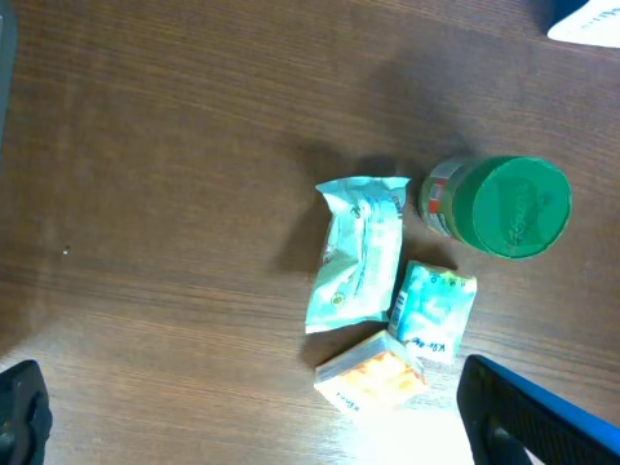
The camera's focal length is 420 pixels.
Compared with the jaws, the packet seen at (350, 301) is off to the right.
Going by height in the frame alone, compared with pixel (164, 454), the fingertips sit higher.
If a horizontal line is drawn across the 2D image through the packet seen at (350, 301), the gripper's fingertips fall below it.
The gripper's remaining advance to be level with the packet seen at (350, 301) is 19.2 cm.
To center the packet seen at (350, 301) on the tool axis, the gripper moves 7.2 cm to the right and 11.4 cm down.
